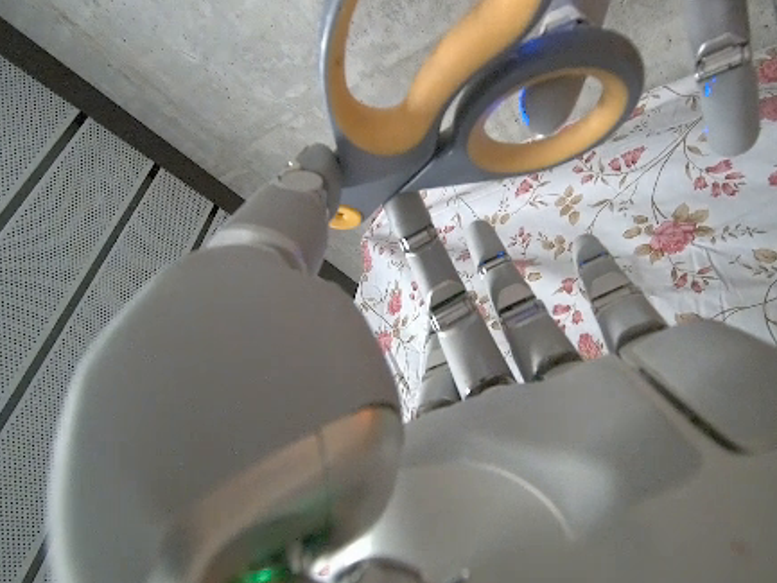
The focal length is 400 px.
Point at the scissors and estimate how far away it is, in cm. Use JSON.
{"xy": [401, 156], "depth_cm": 12.0}
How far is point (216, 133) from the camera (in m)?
1.171
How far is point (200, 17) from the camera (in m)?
0.873
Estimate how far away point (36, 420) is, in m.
0.940
